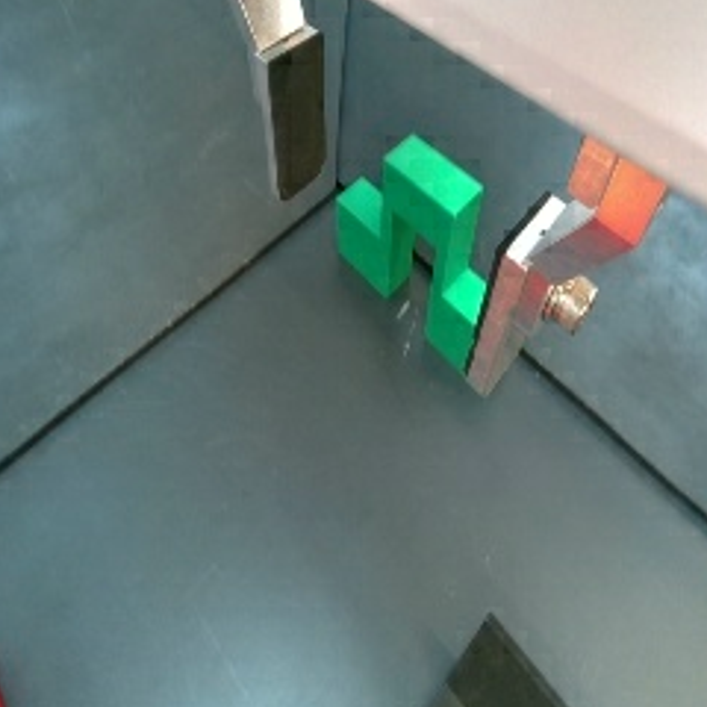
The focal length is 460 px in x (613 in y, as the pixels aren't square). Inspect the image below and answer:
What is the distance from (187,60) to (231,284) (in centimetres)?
13.6

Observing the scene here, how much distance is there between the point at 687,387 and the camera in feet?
0.97

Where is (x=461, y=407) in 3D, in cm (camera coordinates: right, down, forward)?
(7.9, 3.0, 33.9)

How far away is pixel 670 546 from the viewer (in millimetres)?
293

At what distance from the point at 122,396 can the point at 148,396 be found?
2.0 centimetres

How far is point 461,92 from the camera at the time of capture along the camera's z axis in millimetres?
377

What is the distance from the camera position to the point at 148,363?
357 millimetres

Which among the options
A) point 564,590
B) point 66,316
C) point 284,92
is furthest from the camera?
point 66,316

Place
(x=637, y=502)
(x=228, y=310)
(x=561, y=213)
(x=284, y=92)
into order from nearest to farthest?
(x=561, y=213), (x=284, y=92), (x=637, y=502), (x=228, y=310)

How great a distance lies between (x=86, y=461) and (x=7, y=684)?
0.10 meters

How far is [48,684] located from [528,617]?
27.7 cm

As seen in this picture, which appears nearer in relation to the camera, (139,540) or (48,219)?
(139,540)

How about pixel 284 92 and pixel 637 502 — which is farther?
pixel 637 502

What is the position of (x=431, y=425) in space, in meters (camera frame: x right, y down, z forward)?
(0.056, 0.039, 0.332)

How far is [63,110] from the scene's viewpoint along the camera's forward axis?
12.56 inches

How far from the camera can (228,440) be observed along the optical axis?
326 mm

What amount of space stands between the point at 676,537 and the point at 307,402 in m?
0.25

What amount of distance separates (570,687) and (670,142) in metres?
0.27

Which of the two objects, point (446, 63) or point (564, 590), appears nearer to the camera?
point (564, 590)

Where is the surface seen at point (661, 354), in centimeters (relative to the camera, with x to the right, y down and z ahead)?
(20.5, 0.1, 30.5)

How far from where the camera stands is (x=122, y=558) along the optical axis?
0.29 meters

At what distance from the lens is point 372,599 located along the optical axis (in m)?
0.28

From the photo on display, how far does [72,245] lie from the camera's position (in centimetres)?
32.6
